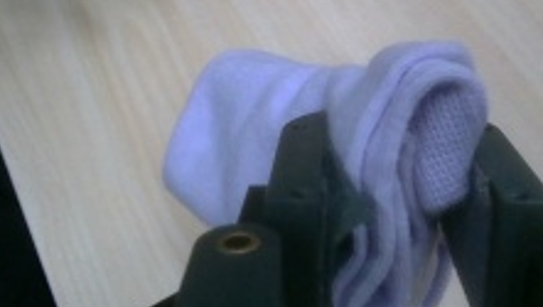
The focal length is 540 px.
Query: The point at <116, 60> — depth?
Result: About 23cm
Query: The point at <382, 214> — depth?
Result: About 8cm
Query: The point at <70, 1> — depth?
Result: About 25cm
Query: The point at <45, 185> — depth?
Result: About 22cm
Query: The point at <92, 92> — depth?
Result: About 23cm
